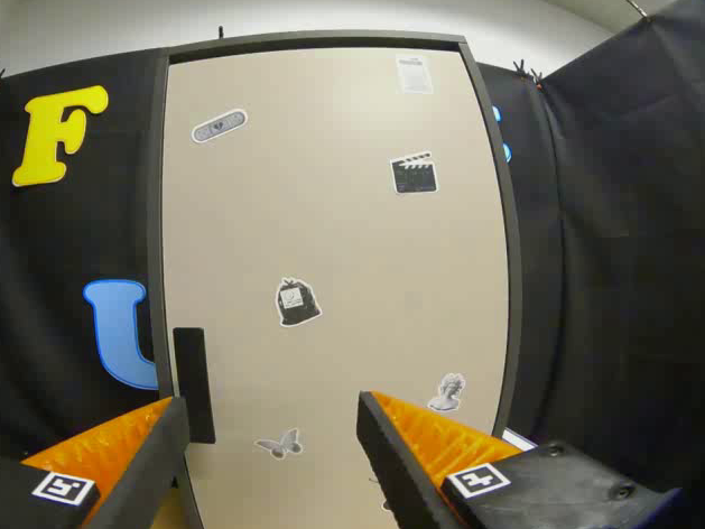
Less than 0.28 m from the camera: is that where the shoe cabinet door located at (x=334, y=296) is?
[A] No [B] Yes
A
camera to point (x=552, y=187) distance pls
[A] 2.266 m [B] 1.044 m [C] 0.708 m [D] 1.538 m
B
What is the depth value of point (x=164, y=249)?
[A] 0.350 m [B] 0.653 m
A
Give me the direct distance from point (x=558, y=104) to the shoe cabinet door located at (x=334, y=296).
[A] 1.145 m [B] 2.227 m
A
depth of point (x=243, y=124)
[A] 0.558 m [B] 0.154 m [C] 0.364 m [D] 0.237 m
C
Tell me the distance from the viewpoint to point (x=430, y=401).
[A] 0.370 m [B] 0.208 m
A
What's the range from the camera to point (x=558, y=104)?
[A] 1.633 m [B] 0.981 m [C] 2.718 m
B
